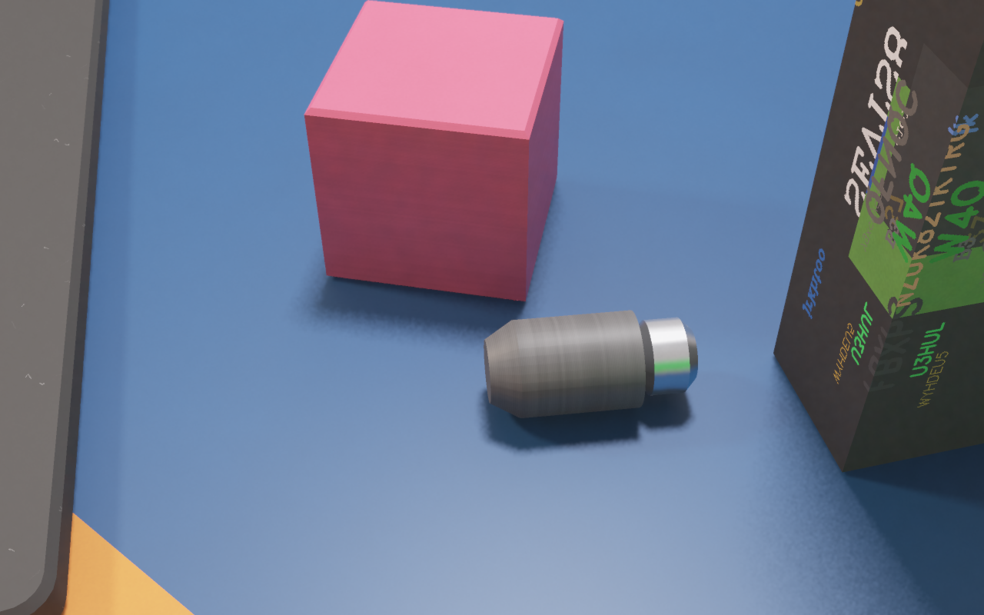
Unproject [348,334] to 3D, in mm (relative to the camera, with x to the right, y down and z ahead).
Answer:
(-38, 7, 306)

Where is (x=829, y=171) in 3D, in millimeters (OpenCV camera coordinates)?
(73, -29, 252)

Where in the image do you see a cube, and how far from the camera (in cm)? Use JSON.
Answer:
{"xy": [437, 147], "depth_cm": 28.3}

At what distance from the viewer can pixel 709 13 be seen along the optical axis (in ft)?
1.392

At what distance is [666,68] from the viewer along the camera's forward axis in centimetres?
39.8

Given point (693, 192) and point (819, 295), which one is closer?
point (819, 295)

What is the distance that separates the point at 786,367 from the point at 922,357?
48mm

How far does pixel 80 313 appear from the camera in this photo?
0.300 metres

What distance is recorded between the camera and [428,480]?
0.889ft

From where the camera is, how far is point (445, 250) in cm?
30.5

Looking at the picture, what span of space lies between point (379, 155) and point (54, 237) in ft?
0.318

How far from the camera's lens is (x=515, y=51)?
30.1 centimetres

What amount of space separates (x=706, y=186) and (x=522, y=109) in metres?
0.090

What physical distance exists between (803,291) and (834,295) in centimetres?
1.6

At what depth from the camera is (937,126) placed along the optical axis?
0.686ft

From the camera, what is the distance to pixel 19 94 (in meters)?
0.366

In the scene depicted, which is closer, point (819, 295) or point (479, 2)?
point (819, 295)

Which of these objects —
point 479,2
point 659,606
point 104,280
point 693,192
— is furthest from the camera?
point 479,2
